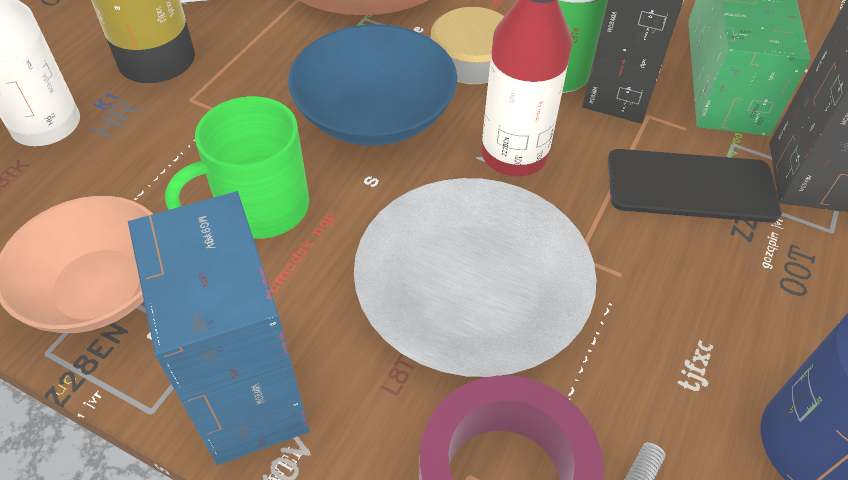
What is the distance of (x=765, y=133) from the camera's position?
687 millimetres

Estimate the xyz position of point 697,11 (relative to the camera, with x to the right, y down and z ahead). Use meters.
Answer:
(0.279, -0.233, 0.757)

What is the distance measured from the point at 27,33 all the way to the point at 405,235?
1.133 ft

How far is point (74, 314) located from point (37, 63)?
0.220 meters

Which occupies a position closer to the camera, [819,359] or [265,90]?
[819,359]

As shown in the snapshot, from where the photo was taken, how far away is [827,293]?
58.3cm

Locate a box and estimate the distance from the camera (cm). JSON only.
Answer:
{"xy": [217, 326], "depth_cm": 38.1}

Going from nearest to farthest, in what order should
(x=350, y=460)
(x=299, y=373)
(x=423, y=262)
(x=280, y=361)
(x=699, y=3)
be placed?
1. (x=280, y=361)
2. (x=350, y=460)
3. (x=299, y=373)
4. (x=423, y=262)
5. (x=699, y=3)

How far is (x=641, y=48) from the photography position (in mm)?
636

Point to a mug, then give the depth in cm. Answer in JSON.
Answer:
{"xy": [249, 142], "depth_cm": 62.1}

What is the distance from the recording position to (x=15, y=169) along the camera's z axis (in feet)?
2.134

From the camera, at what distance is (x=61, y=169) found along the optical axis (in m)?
0.651

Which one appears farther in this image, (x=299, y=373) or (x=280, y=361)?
(x=299, y=373)

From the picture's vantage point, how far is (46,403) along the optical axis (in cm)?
53.9

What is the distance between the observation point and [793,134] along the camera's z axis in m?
0.628

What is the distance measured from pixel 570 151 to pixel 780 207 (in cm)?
18.3

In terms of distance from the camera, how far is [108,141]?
67.3cm

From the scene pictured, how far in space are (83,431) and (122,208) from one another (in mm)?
966

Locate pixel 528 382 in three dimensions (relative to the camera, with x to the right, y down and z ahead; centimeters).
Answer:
(6.8, 9.2, 47.9)
